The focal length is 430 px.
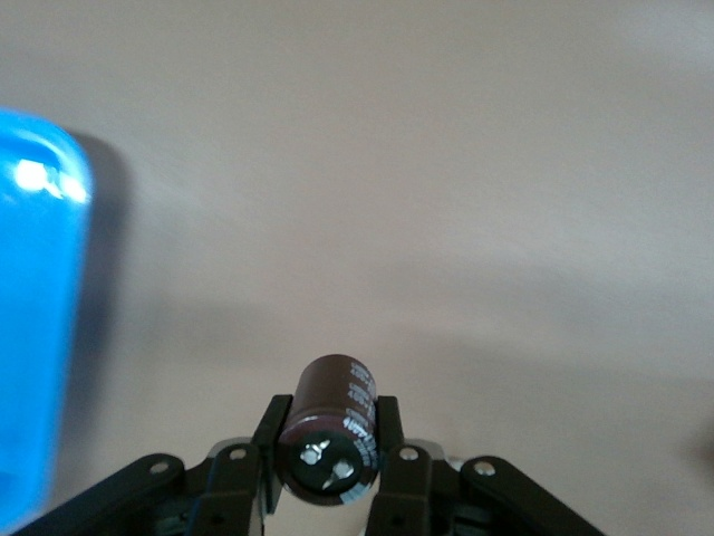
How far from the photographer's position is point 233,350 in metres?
0.296

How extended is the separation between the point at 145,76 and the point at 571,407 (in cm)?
36.9

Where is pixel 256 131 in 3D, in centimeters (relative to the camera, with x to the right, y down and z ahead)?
(-6.9, -9.4, 28.5)

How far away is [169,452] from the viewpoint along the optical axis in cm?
29.9

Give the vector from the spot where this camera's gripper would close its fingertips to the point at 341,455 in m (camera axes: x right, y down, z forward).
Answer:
(0.005, -0.012, -0.046)

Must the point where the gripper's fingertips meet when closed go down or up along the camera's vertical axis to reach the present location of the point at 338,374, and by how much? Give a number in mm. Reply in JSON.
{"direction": "up", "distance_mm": 29}

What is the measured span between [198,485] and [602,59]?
33.7cm

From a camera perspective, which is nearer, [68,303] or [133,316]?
[68,303]

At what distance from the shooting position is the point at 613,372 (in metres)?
0.307

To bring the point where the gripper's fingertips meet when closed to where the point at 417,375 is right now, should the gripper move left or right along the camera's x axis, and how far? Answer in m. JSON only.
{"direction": "right", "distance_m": 0.050}

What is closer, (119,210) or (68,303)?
(68,303)

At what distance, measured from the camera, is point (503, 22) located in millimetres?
285

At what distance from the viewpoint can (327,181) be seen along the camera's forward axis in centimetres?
29.0

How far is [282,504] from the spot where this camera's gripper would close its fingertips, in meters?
0.182

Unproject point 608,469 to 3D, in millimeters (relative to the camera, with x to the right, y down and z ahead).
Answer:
(181, 144, 313)

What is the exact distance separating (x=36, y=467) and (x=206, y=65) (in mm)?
279

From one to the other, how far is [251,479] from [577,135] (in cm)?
29.5

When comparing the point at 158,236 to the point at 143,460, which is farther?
the point at 158,236

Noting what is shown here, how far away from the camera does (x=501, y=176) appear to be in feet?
0.964

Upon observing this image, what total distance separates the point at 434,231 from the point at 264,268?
0.386 ft

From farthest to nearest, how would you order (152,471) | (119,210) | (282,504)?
(282,504), (119,210), (152,471)

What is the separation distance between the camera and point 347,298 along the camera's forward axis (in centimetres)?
29.6

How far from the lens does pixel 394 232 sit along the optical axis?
11.57 inches

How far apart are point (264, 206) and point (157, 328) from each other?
0.364 ft

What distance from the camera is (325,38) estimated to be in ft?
0.929

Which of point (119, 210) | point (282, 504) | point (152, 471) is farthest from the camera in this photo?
point (282, 504)

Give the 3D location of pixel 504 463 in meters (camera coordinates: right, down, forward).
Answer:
(0.037, 0.050, 0.112)
